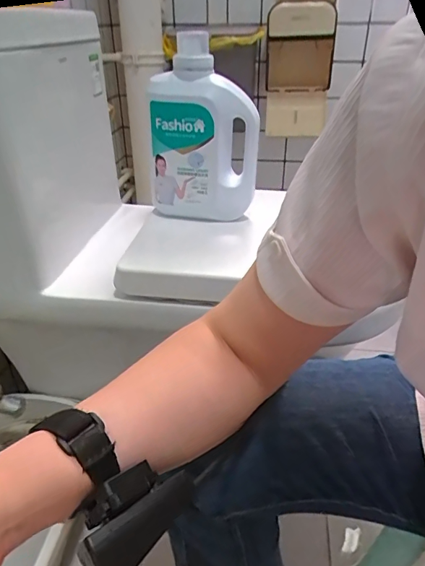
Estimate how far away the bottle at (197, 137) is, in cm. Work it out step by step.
Edge pixels: (200, 30), (209, 220)
True size ≈ 30.1 cm
Size in pixels = √((209 - 200)² + (220 - 30)²) = 190 px
Focal length ≈ 430 px
Depth = focal length · true size / size in pixels = 430 · 30.1 / 190 = 68.1 cm
